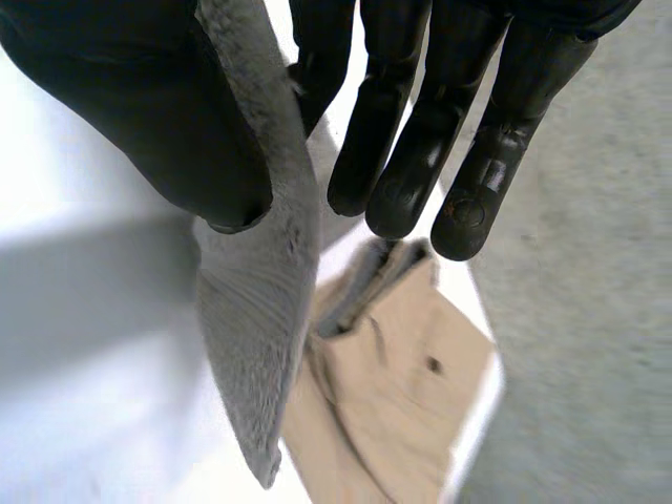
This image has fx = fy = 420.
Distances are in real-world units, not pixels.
The spot at x=499, y=222 and the spot at x=432, y=434: distance?
Approximately 0.424 m.
The spot at x=572, y=257 vs the spot at x=348, y=455, which is nearer the lens?
The spot at x=348, y=455 sits closer.
Camera-to-spot at x=499, y=222 range?
0.703 m from the camera.
What distance separates the spot at x=117, y=153 from the camera?
Around 0.274 m.
What is the distance between the camera and the spot at x=432, y=434?
Looks like 0.396 m.
what depth is the spot at x=200, y=386 at
Roughly 0.280 m from the viewpoint.
How far would I have to move to get from the spot at x=117, y=153 to the spot at x=572, y=257 in a straight line?
0.650 m or so.
